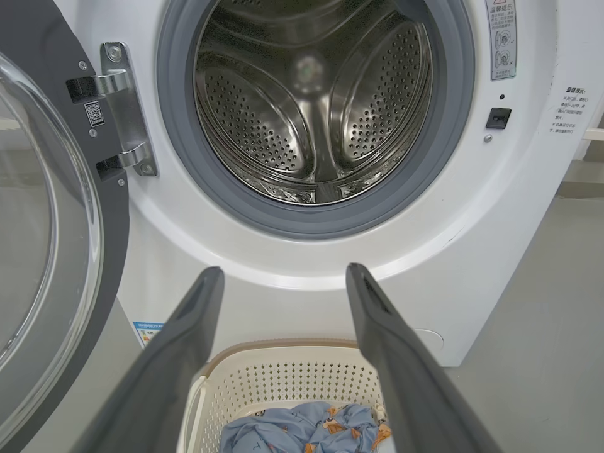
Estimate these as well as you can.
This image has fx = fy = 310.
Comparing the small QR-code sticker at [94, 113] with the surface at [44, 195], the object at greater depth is the small QR-code sticker at [94, 113].
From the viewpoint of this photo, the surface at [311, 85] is 60 cm away.
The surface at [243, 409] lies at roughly 49 cm from the camera.
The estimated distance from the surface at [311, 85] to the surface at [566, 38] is 41 cm.
